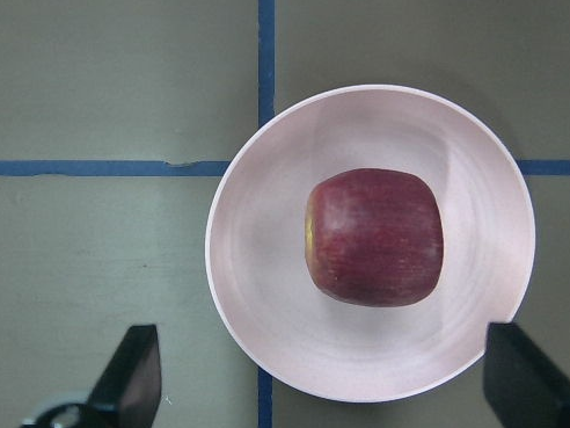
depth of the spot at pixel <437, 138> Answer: The depth is 12.7 in.
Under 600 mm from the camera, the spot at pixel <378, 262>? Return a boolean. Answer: True
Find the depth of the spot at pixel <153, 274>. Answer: It's 14.0 in away.
